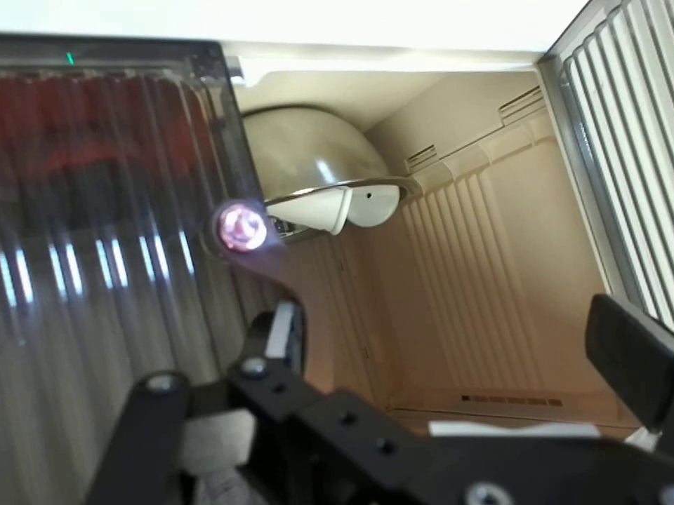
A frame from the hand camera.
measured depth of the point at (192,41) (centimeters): 17.7
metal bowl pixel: (318,150)
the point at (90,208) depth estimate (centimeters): 15.7
